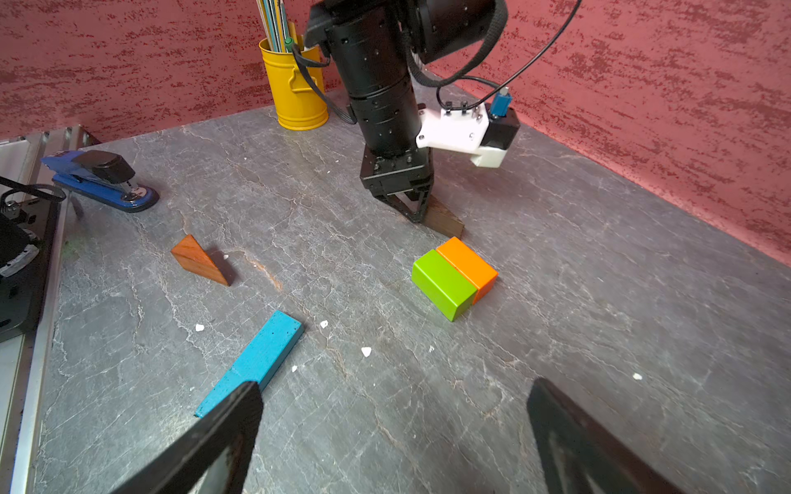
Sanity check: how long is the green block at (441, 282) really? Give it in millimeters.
64
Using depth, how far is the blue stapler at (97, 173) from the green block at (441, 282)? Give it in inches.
16.3
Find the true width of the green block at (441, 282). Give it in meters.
0.038
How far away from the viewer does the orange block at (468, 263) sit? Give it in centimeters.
28.3
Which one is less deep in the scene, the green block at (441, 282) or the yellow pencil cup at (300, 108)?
green block
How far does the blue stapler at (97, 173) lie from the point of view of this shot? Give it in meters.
0.326
